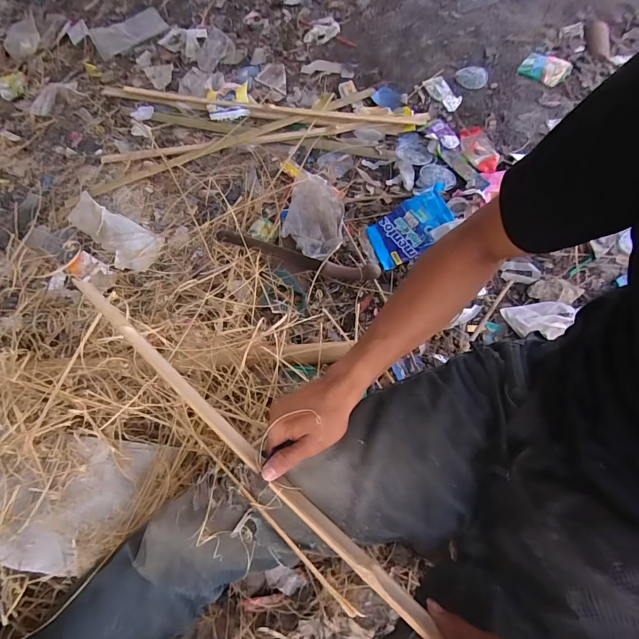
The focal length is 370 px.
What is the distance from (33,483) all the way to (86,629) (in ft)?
0.730

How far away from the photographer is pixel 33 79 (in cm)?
118.0

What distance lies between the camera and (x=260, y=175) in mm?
984

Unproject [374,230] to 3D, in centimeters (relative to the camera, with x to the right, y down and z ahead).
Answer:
(13.1, -21.1, 88.5)

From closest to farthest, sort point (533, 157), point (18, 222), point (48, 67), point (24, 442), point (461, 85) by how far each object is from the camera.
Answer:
point (533, 157)
point (24, 442)
point (18, 222)
point (461, 85)
point (48, 67)

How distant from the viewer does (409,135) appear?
3.260 ft

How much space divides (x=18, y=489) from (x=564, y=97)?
1.489m

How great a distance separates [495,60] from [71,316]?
128.0 cm

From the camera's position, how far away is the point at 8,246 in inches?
35.13

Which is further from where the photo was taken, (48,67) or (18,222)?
(48,67)

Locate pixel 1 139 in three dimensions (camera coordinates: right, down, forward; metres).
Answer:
(-0.936, -0.530, 1.080)

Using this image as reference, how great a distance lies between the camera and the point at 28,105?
1.104 m

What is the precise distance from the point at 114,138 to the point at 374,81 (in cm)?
75.0

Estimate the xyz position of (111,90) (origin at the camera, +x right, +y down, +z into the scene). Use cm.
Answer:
(-62.5, -68.5, 111.1)

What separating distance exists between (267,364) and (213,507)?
1.025 ft

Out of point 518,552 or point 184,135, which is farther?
point 184,135

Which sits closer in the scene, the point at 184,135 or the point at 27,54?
the point at 184,135

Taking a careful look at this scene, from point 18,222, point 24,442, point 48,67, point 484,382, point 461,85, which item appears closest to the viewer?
point 484,382

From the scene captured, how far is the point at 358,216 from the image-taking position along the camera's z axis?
911 millimetres

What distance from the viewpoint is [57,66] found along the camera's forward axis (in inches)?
46.92

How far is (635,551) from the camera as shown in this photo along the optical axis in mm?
308

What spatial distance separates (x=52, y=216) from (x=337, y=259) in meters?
0.733

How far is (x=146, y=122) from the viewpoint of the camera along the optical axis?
1.069 m
